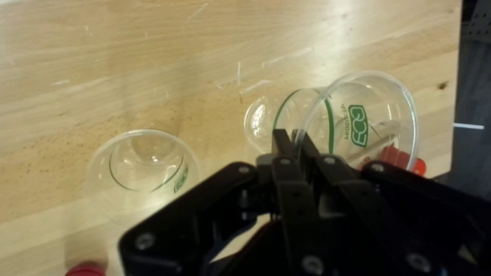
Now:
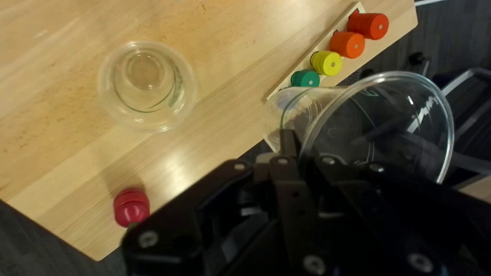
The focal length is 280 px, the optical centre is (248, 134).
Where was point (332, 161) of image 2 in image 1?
on the gripper
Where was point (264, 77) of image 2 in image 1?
hidden
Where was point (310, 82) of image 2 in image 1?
hidden
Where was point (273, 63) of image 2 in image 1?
hidden
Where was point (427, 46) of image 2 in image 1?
hidden
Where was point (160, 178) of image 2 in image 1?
hidden
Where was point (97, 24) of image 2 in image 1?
[124, 88]
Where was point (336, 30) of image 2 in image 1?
[367, 158]
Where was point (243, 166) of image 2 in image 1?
on the gripper
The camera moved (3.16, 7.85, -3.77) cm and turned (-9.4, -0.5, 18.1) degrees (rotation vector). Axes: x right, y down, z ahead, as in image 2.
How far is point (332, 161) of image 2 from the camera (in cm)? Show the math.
Same point in image 1: it moves with the camera, so can't triangulate
Estimated depth ≈ 13.3 cm
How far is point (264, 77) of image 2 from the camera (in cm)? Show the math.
Same point in image 1: hidden, so can't triangulate
Estimated depth ≈ 45.2 cm
